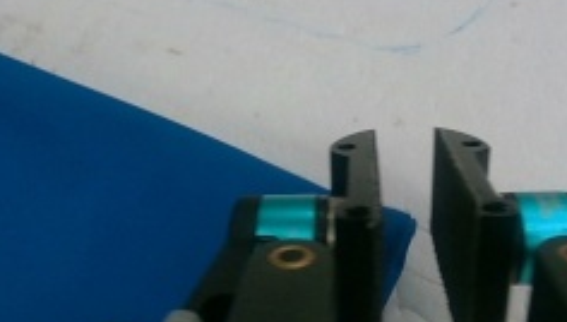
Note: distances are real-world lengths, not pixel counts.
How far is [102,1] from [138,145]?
0.241 feet

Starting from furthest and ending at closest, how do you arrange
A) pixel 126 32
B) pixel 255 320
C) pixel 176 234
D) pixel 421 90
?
pixel 126 32 > pixel 421 90 > pixel 176 234 > pixel 255 320

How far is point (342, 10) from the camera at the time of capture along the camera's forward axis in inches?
6.96

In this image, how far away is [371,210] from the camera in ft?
0.262

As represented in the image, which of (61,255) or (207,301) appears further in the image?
(61,255)

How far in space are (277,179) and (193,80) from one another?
0.055 metres

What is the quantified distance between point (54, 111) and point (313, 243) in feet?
0.389

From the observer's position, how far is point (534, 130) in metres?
0.139

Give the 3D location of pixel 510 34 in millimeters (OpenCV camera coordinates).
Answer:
(72, -40, 159)

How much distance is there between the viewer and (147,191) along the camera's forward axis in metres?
0.146

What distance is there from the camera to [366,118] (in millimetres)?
151

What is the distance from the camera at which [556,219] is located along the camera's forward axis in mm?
75

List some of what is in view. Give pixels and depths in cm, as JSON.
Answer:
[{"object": "cloth", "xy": [25, 227], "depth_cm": 14.7}]

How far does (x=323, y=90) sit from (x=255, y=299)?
10.4 cm

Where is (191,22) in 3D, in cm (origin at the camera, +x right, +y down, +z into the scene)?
(-3.1, -4.7, 18.5)

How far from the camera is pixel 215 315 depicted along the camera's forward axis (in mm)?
71

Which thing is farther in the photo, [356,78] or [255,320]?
[356,78]

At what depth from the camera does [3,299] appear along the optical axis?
13.6cm
